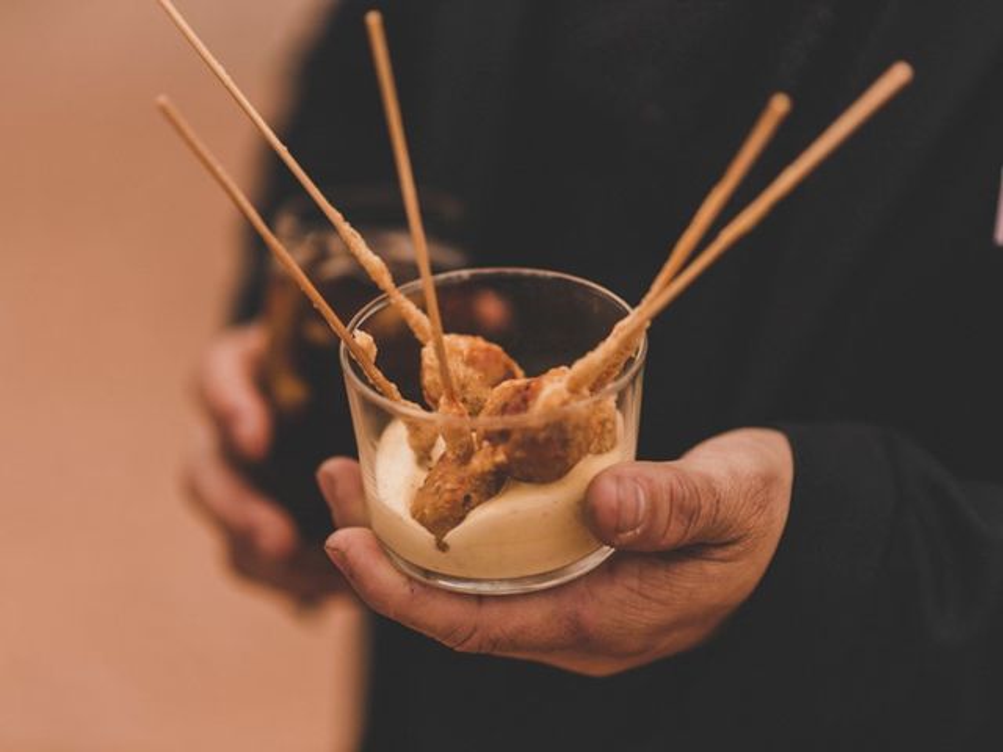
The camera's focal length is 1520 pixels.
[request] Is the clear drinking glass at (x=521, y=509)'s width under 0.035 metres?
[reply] No
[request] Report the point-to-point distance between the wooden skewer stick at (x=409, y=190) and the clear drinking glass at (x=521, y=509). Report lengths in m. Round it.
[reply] 0.08
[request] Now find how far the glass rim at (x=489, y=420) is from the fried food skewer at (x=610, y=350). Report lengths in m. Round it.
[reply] 0.03
